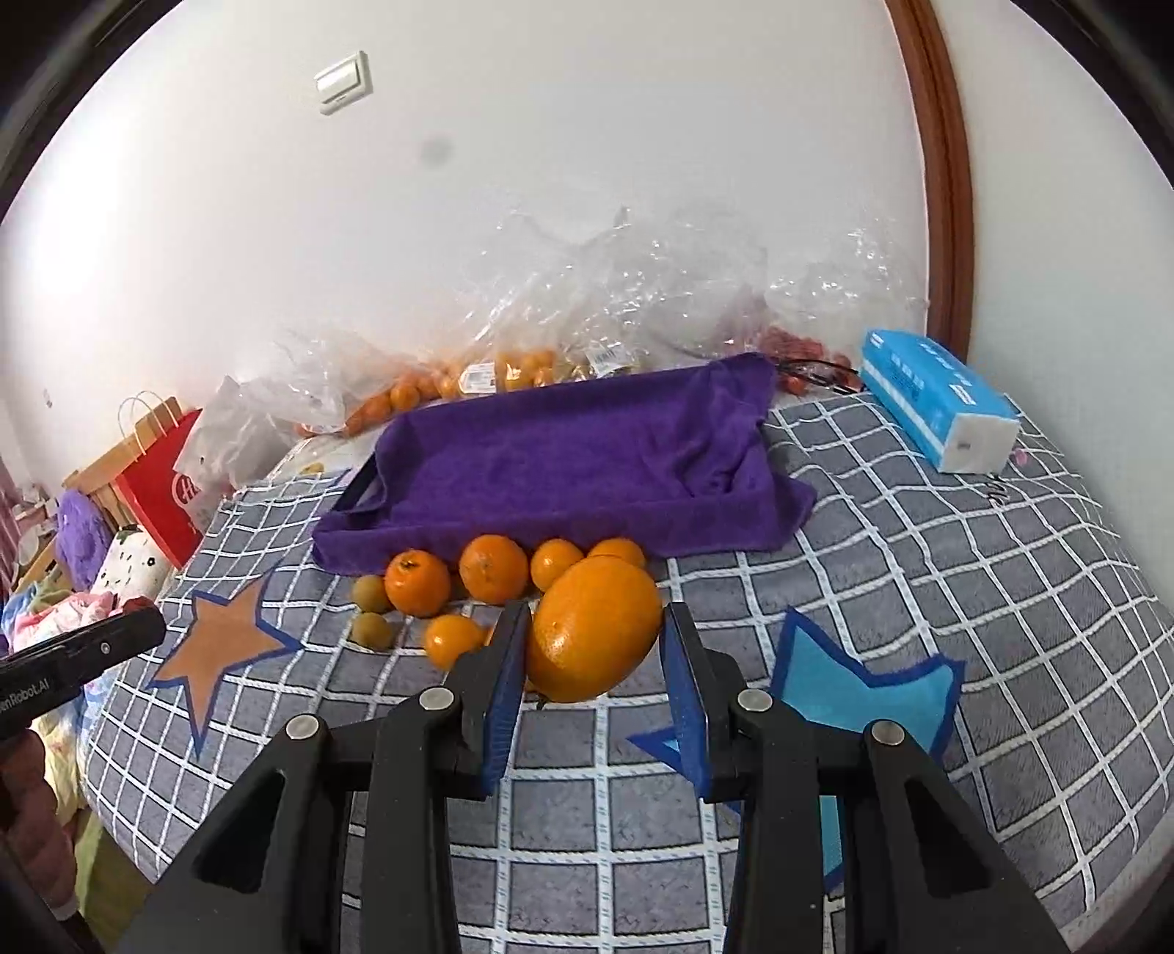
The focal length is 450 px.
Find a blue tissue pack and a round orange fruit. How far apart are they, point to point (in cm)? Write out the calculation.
Blue tissue pack: pixel (963, 425), depth ≈ 24.6 cm
Round orange fruit: pixel (596, 621), depth ≈ 10.4 cm
Difference across the image ≈ 28.0 cm
Depth difference = 24.6 - 10.4 = 14.2 cm
Total distance = sqrt(difference across the image^2 + depth difference^2) = sqrt(28.0^2 + 14.2^2) = 31.4 cm
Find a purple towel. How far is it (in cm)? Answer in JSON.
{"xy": [658, 459], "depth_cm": 34.5}
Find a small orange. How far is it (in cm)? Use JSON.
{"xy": [417, 584], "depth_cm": 25.4}
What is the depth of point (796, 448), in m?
0.33
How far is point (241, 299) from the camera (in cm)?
54.8
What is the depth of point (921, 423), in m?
0.29
